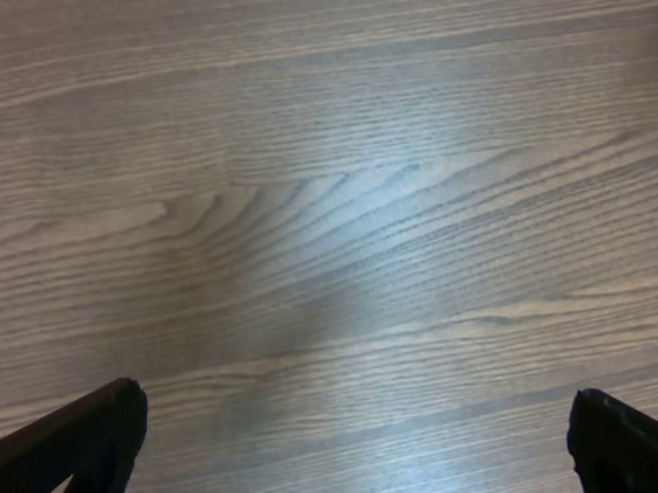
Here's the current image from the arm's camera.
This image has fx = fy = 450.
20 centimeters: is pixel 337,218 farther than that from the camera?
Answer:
Yes
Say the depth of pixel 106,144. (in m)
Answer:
0.320 meters
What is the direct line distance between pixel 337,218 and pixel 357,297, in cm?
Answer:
6.1 centimeters
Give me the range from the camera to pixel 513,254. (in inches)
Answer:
13.3 inches
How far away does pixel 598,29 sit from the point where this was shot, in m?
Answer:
0.336 meters
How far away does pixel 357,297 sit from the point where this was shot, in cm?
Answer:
33.2 centimeters
